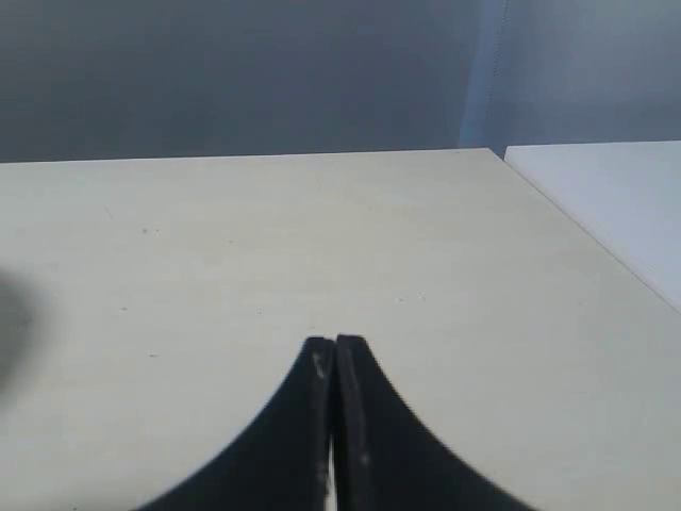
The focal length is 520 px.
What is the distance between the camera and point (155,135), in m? 0.788 m.
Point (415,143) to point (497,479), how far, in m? 0.638 m.
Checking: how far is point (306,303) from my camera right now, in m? 0.416 m.
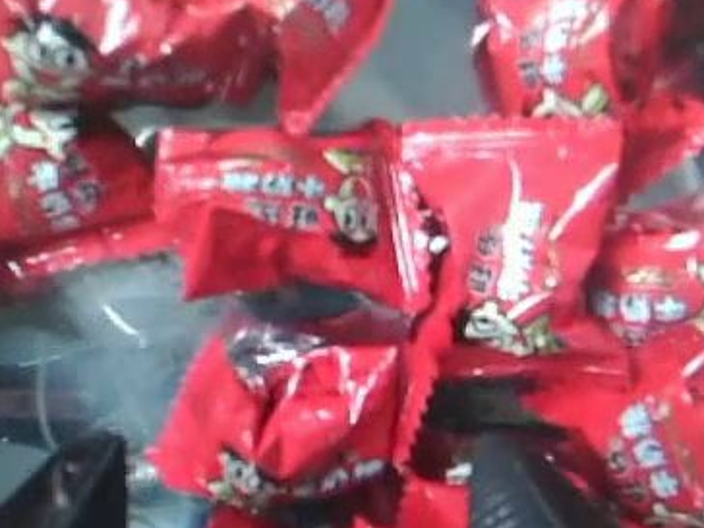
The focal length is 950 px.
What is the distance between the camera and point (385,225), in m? 0.136 m.
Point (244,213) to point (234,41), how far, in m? 0.023 m.
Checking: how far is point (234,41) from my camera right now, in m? 0.123 m.
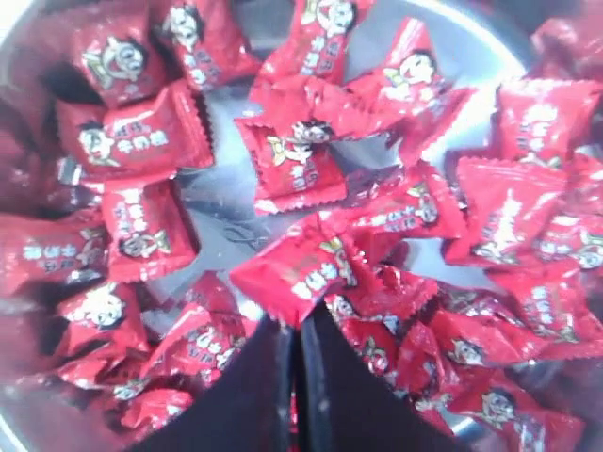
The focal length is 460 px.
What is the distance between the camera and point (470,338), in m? 0.160 m.
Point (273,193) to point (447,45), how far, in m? 0.072 m.
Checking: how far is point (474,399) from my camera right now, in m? 0.173 m.
